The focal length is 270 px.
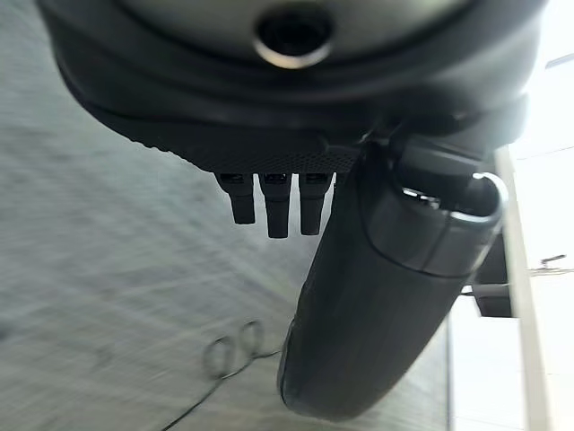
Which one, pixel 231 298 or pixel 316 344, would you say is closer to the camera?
pixel 316 344

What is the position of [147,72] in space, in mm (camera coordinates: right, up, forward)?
(-27, 27, 48)

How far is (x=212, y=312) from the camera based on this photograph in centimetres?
79.7

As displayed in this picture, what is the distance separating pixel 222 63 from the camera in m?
0.048

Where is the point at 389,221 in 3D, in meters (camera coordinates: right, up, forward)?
(0.020, 0.001, 0.061)

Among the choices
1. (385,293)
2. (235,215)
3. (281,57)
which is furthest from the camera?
(235,215)

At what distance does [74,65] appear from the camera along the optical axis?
1.85 inches

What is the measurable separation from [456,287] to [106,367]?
729 mm

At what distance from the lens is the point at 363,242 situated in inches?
2.57

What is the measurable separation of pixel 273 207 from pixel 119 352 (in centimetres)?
64.9

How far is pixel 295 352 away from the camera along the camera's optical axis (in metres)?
0.097

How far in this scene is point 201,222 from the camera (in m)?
0.802

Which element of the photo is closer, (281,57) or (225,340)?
(281,57)

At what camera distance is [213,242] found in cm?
83.0

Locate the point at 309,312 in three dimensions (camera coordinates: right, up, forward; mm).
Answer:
(3, -27, 87)

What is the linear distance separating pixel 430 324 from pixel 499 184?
0.126ft

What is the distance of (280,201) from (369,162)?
0.280 ft

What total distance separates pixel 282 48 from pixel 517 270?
3.641 feet

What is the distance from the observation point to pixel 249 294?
3.024 feet

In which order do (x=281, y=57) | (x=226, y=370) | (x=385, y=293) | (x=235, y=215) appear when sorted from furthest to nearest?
(x=226, y=370) → (x=235, y=215) → (x=385, y=293) → (x=281, y=57)

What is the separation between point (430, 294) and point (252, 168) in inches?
2.32

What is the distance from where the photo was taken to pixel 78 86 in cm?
5.2

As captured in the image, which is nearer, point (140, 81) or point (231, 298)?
point (140, 81)
